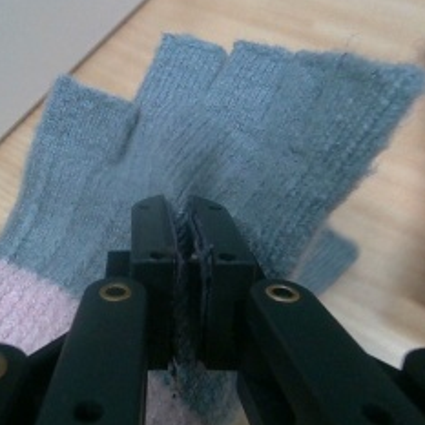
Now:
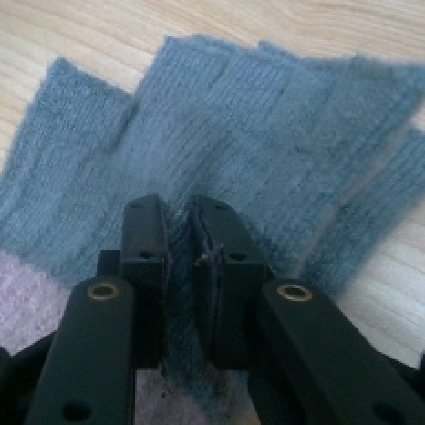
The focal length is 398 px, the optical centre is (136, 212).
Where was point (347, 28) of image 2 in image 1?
hidden
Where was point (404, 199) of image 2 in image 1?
[328, 277]
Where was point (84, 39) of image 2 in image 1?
hidden
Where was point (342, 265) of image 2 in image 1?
hidden
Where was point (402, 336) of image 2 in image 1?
hidden
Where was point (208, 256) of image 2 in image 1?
on the gripper
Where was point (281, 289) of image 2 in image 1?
on the gripper
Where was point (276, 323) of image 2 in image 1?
on the gripper
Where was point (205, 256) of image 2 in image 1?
on the gripper
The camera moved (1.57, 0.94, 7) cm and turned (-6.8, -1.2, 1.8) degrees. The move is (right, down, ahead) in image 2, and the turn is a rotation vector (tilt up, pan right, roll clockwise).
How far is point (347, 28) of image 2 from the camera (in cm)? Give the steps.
Match in image 1: hidden, so can't triangulate
Depth by eye ≈ 14.8 cm
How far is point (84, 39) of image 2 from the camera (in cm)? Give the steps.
Match in image 1: hidden, so can't triangulate
Depth by eye ≈ 16.8 cm
